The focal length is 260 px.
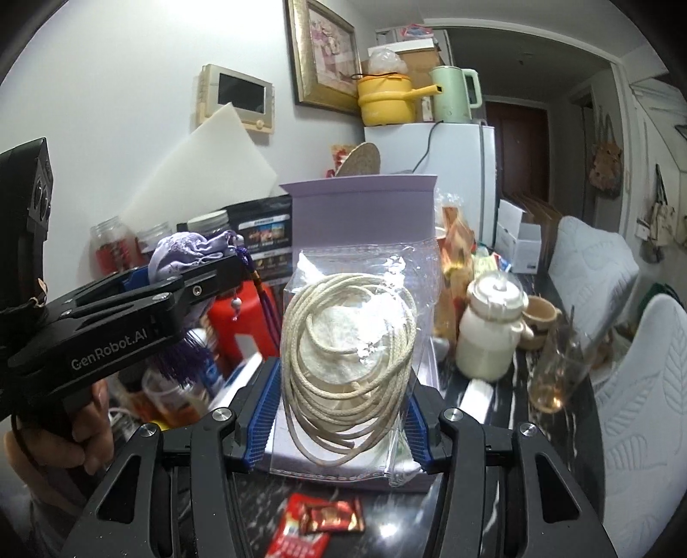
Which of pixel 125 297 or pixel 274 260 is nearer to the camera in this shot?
pixel 125 297

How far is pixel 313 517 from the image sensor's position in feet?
0.653

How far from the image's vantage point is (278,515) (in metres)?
0.212

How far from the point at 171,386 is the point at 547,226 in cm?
112.9

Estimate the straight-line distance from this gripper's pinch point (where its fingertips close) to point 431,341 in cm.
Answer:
28.8

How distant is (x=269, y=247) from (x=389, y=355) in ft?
1.176

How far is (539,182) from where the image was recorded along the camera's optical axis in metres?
2.557

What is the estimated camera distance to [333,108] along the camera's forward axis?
781 millimetres

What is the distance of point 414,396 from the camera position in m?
0.090

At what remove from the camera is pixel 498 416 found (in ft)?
0.962

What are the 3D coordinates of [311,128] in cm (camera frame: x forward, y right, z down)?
(74.5, -8.7, -53.8)

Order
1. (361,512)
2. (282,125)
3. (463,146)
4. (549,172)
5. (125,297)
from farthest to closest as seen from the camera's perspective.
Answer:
(549,172)
(463,146)
(282,125)
(361,512)
(125,297)

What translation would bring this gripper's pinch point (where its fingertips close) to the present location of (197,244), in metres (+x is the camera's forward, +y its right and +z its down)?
(0.004, -0.081, -0.064)

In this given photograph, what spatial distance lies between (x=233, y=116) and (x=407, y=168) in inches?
26.39

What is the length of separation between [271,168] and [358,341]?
620 mm

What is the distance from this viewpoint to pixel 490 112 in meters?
2.464

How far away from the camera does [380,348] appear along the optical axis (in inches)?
3.85

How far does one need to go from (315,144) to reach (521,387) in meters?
0.871

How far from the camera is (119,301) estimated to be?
78mm

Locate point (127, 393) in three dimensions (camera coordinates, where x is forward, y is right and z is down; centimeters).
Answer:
(27.2, -30.5, 14.6)

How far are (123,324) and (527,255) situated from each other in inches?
33.26

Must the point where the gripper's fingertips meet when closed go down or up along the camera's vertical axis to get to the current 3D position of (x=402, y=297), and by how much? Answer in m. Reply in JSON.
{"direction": "up", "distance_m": 0.035}

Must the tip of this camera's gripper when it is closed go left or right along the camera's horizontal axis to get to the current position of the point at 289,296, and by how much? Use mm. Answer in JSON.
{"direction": "left", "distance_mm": 23}

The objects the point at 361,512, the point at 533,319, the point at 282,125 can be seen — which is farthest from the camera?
the point at 282,125

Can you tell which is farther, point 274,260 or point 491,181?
point 491,181

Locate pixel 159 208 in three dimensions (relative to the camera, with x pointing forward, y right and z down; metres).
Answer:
(0.372, -0.314, -0.149)

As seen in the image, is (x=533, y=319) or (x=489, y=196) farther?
(x=489, y=196)
